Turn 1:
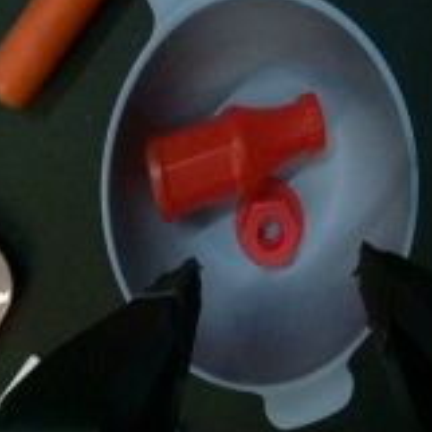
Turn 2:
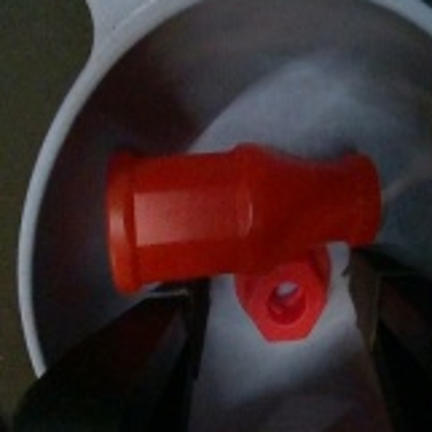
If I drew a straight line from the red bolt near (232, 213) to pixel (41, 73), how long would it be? Close to 0.079 meters.
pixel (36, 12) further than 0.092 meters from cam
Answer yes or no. Yes.
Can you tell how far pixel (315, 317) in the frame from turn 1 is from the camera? I'd say 0.189 meters.
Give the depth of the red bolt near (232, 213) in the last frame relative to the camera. Close to 0.090 meters.
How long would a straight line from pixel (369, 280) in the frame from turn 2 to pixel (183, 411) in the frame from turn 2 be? Just about 0.060 meters.
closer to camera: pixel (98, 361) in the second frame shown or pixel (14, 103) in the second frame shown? I'd say pixel (98, 361) in the second frame shown.
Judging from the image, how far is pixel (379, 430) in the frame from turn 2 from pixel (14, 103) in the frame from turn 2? Roughly 0.135 meters.
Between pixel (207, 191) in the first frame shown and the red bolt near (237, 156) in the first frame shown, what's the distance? About 0.017 meters apart.
